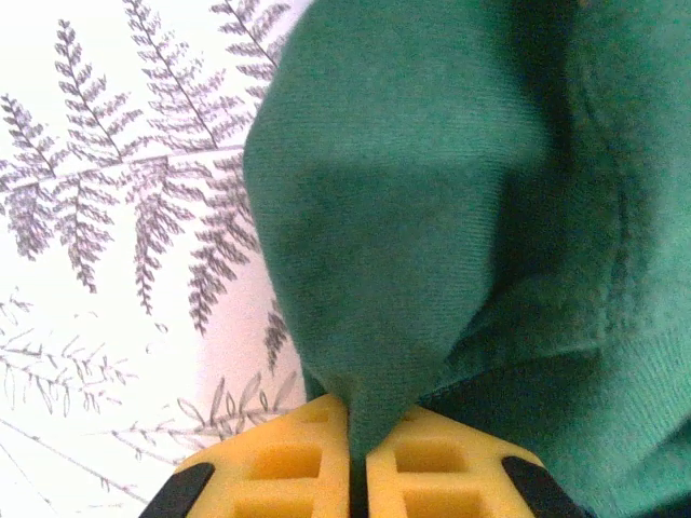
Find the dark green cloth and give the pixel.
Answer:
(432, 194)

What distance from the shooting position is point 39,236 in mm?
93

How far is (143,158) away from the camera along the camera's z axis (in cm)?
9.6

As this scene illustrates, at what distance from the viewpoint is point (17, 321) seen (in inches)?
3.62

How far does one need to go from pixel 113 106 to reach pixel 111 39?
1.6cm

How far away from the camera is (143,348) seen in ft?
0.310

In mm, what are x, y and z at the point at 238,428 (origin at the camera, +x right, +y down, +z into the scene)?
(-26, 39, 96)

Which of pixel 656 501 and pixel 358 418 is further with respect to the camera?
pixel 656 501

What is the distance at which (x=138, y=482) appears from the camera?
94 mm

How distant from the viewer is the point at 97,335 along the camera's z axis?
0.094 m

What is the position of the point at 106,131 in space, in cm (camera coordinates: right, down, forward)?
(-5.5, -2.9, 9.5)

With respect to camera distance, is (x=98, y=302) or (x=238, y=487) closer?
(x=238, y=487)

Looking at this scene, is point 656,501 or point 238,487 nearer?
point 238,487

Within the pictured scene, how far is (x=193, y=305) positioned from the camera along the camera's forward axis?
9.6 cm

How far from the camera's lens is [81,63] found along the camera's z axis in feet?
0.311

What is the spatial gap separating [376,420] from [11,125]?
0.101 meters

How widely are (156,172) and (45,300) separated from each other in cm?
3.7
